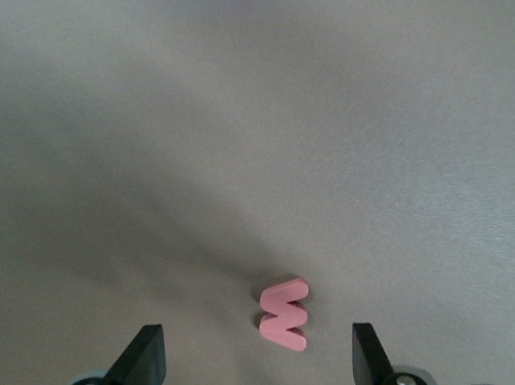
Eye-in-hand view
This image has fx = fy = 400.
How far away from the fingertips is the small pink W-shaped letter? Answer in m.
It's 0.040m.
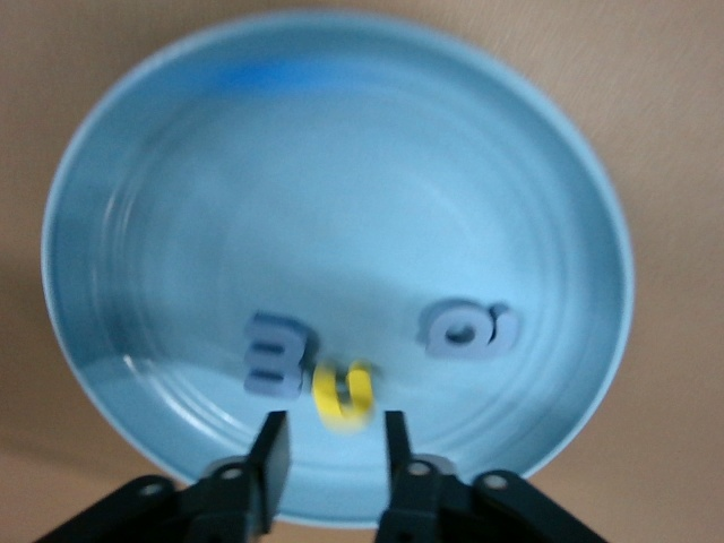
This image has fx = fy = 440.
How far away from the fingertips is the blue plate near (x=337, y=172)? Answer in m.
It's 0.095m.
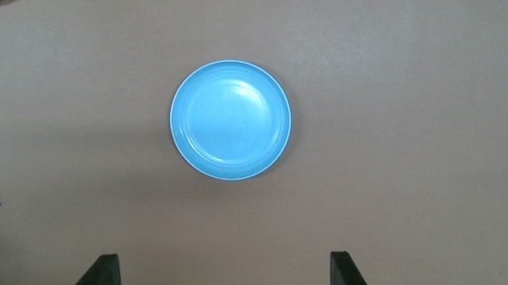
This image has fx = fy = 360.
How far away from the fingertips is the blue plate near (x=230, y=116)? Answer in m.
It's 0.442m.
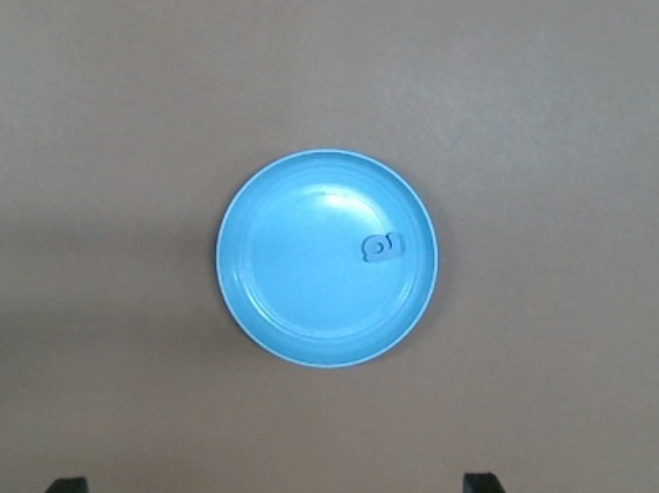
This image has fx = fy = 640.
How far away from the fingertips is the blue plate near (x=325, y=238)? Answer in m.
It's 0.424m.
